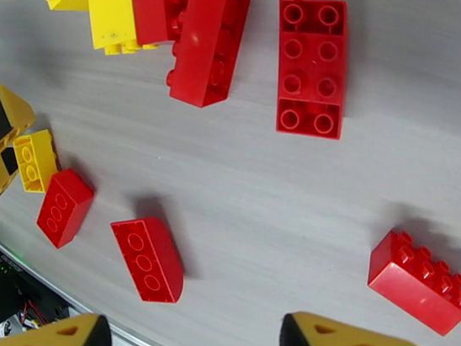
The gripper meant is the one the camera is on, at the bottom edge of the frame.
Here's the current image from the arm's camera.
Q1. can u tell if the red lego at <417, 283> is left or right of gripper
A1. right

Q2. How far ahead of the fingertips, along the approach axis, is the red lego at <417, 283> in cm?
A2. 3.6

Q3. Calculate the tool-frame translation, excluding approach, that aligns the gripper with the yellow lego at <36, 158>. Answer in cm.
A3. left by 13.2; down by 3.7

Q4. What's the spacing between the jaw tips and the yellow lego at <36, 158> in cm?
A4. 22.1

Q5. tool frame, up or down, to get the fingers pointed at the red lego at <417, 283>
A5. down

